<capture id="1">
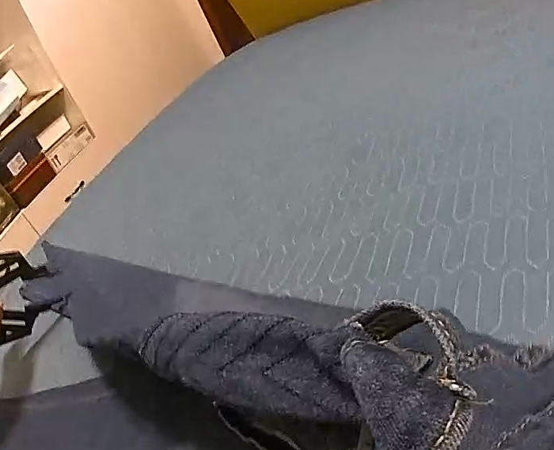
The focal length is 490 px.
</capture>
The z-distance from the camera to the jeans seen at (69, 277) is 56.9 cm.
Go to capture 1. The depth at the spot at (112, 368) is 49.7 cm.
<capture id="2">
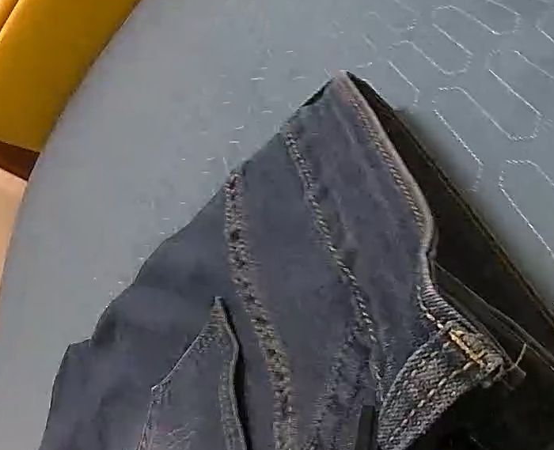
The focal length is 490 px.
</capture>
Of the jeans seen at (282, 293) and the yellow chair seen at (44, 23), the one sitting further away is the yellow chair.
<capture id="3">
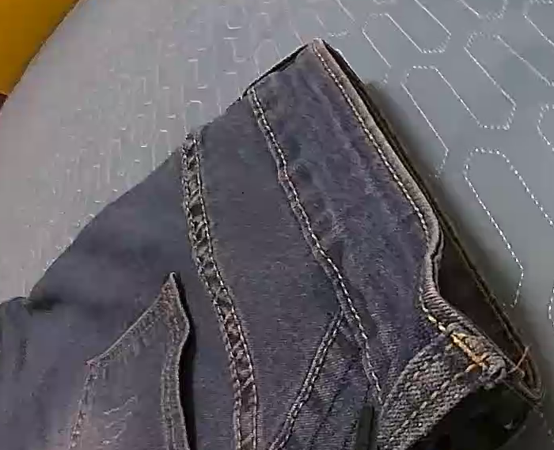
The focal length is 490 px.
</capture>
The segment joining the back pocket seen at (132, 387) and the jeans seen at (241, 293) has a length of 9.1 cm.
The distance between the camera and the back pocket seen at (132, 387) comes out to 23.9 cm.
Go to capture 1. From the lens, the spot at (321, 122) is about 77.4 cm away.
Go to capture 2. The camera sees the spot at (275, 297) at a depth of 23.3 cm.
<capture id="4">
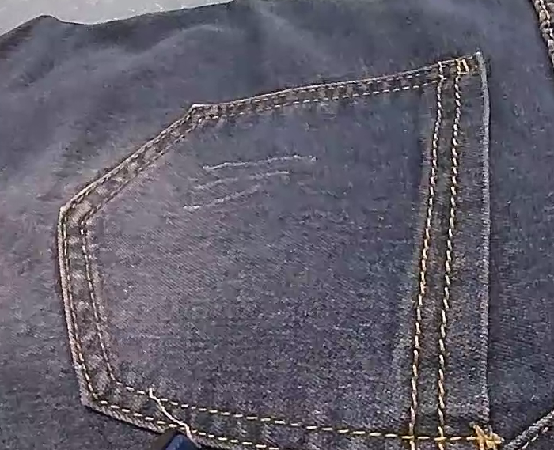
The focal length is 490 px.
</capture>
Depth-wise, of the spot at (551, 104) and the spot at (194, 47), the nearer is the spot at (551, 104).
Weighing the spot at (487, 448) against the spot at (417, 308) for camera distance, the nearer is the spot at (487, 448).
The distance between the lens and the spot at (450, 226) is 11.4 cm.
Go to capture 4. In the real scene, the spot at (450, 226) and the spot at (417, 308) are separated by 2.5 cm, point to point.
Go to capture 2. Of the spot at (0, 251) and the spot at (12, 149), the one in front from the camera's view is the spot at (0, 251).
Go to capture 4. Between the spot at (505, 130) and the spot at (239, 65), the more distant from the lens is the spot at (239, 65).
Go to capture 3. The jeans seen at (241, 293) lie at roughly 20.2 cm from the camera.
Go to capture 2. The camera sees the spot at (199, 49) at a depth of 60.9 cm.
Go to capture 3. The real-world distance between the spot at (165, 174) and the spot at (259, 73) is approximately 9.8 cm.
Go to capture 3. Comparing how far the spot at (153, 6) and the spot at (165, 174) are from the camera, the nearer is the spot at (165, 174).
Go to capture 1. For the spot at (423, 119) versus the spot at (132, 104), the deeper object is the spot at (132, 104).
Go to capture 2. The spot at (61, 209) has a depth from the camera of 84.9 cm.
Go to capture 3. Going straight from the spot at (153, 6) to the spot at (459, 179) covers 59.2 cm.
